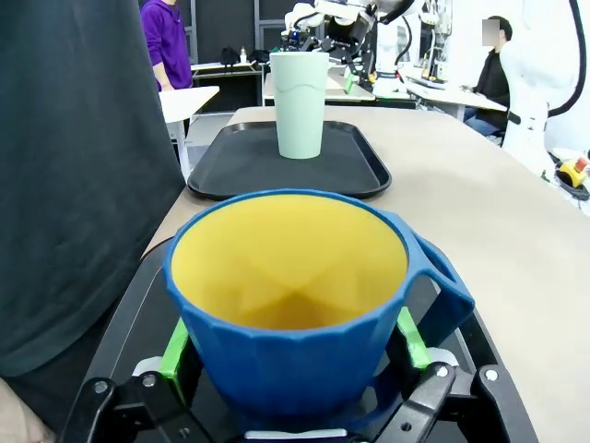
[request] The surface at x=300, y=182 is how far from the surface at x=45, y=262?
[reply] approx. 12.1 inches
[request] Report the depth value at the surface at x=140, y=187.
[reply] approx. 12.9 inches
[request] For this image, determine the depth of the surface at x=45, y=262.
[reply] approx. 8.2 inches
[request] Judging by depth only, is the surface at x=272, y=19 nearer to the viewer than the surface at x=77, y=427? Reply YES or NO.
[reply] NO
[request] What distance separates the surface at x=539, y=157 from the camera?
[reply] approx. 28.6 inches
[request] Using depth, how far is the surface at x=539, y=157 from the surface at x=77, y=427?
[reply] approx. 39.9 inches
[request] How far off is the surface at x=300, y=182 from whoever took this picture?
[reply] approx. 16.8 inches
